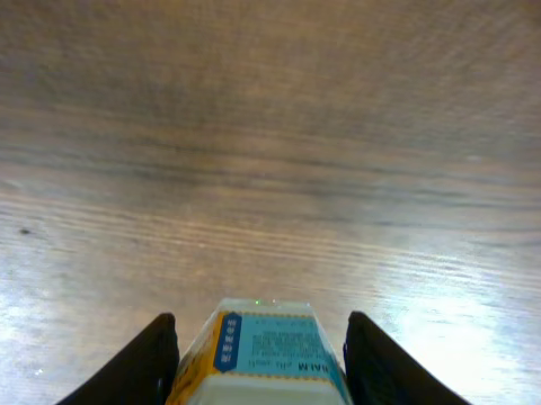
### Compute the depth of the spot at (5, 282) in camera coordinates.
0.143 metres

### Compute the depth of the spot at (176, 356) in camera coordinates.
0.092 metres

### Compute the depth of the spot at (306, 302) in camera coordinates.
0.155 metres

